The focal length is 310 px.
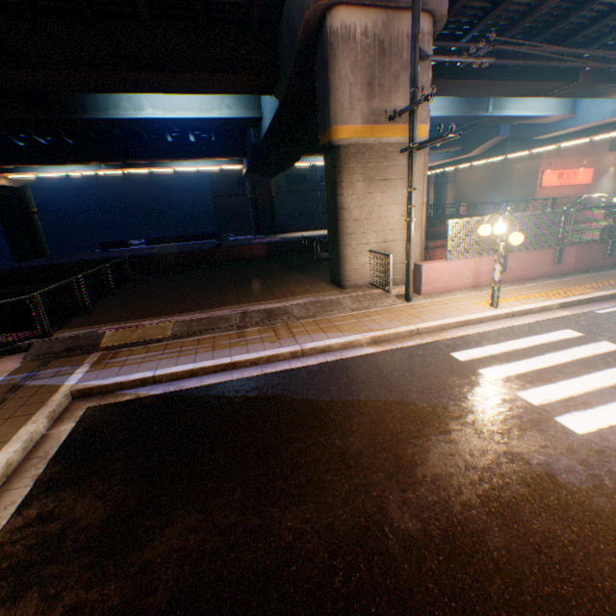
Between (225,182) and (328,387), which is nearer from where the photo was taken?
(328,387)

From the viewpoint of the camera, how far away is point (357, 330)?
291 inches

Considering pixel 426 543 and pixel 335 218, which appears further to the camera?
pixel 335 218

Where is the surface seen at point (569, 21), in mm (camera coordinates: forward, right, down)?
(12258, 10400, -11396)

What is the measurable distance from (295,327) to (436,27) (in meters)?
10.0

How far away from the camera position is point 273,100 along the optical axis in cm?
1350

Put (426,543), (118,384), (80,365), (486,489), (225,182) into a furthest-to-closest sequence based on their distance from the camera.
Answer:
(225,182) → (80,365) → (118,384) → (486,489) → (426,543)

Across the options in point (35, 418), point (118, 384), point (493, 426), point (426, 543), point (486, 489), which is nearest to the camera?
point (426, 543)

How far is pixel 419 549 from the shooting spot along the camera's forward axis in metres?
2.84

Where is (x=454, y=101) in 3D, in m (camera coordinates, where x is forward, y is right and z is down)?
(19.36, 9.23, -12.98)

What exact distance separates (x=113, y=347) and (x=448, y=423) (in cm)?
737

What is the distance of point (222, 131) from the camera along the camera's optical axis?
82.1ft

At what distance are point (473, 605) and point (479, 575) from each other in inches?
10.4

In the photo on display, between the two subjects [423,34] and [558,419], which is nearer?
[558,419]

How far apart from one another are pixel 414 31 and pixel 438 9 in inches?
109

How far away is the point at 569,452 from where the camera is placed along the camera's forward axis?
3.76 meters

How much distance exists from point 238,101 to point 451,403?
709 inches

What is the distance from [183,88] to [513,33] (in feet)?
44.8

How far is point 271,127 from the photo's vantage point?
1574 cm

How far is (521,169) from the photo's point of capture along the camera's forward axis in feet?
108

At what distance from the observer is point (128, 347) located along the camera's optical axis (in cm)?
741

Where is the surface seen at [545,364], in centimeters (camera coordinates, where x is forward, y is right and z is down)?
(573, 442, 105)

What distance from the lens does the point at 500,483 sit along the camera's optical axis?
11.2ft
